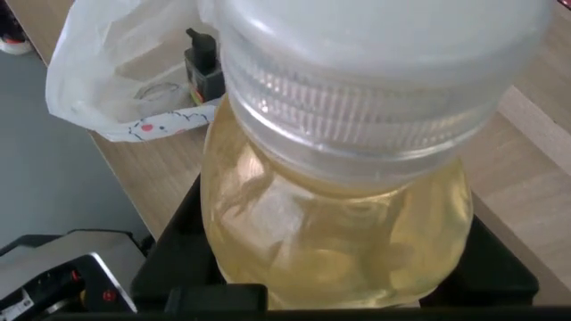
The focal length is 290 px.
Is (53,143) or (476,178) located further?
(53,143)

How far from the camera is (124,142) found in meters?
0.43

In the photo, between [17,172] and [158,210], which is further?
[17,172]

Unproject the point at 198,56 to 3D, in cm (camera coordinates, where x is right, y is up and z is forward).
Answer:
(-11.4, 13.6, 38.5)

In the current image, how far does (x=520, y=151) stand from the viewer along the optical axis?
438 millimetres

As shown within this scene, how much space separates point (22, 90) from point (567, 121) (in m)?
1.63

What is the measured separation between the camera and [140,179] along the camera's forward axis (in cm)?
41.3

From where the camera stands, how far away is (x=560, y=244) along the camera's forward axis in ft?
1.47

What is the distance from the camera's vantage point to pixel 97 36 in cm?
34.3

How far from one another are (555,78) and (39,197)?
4.549ft

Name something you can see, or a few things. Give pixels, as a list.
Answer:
- bottle (339, 222)

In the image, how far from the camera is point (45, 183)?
1.04 meters

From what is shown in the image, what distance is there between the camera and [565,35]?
0.33 meters

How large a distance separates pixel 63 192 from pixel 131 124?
0.92m

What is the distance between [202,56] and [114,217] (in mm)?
899

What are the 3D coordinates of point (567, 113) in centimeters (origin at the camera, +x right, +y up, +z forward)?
(25.1, 3.9, 25.5)

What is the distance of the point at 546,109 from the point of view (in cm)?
25.1
